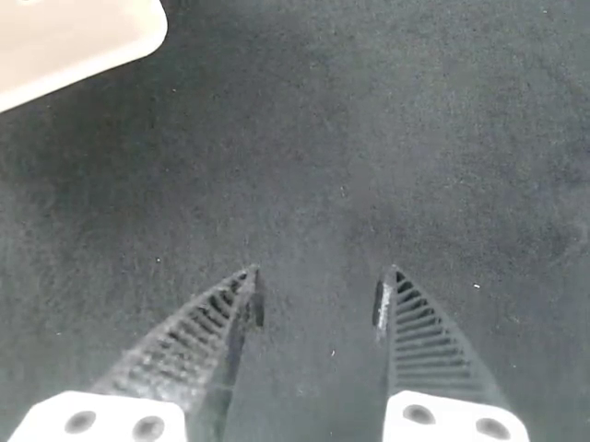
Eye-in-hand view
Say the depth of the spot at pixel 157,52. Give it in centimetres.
around 21.6 cm

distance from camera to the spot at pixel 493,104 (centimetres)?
around 21.2 cm

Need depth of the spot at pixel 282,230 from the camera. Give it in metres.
around 0.204 m

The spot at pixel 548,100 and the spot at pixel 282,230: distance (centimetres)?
around 14.9 cm

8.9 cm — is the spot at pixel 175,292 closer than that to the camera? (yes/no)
no

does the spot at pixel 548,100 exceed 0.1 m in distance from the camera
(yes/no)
yes

